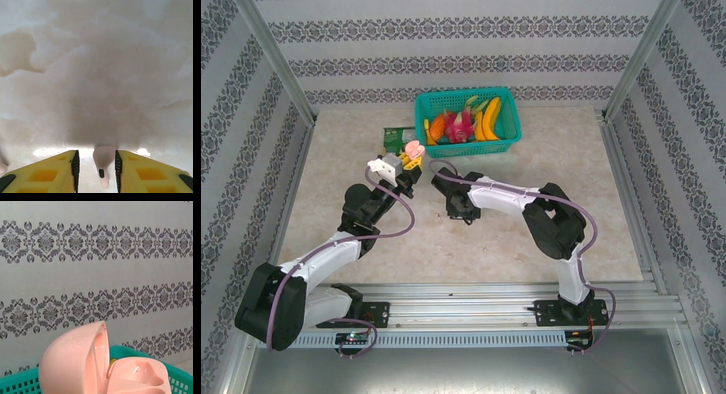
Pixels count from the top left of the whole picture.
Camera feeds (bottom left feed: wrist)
Ranking the spot at pixel [30, 372] and the spot at pixel [128, 227] by depth, the farther comes out as the spot at pixel [128, 227].
How much farther the spot at pixel [182, 376] is than the spot at pixel [117, 393] from the camera: 40.7 cm.
When the spot at pixel [126, 282] and the spot at pixel [15, 230] are compared by camera distance, the farther is the spot at pixel [126, 282].
